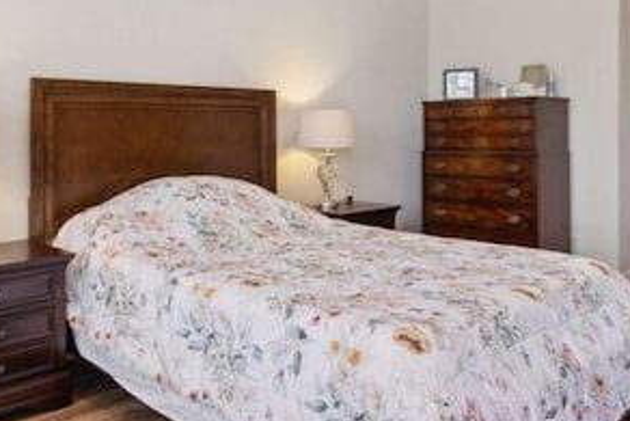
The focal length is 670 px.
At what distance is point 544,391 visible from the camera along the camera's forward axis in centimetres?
198

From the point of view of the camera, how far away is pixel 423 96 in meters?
5.42

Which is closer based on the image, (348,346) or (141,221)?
(348,346)

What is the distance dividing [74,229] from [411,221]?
10.2 feet

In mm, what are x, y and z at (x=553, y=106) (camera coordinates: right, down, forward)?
(1555, -710, 4708)

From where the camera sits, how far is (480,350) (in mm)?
1854

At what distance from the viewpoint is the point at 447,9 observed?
5.31 m

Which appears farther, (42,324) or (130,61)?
(130,61)

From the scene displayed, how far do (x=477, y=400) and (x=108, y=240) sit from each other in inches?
60.6

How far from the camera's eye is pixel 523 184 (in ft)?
15.0

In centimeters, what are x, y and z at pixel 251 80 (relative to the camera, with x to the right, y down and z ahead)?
(-39, -77, 393)

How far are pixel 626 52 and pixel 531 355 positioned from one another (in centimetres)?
346

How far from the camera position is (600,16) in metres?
4.69

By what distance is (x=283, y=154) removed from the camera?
4.20 m

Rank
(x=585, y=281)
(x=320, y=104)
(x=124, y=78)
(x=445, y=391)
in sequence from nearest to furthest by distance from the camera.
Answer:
1. (x=445, y=391)
2. (x=585, y=281)
3. (x=124, y=78)
4. (x=320, y=104)

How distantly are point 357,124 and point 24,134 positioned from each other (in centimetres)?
249

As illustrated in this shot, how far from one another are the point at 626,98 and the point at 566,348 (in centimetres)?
321

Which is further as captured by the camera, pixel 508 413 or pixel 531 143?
pixel 531 143

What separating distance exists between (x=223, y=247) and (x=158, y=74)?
1.12m

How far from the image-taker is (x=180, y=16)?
349 cm

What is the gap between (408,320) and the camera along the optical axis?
6.06 ft

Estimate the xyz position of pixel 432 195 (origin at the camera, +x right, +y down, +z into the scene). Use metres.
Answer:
(0.81, -0.13, 5.02)

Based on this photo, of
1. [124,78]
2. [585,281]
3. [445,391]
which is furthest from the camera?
[124,78]
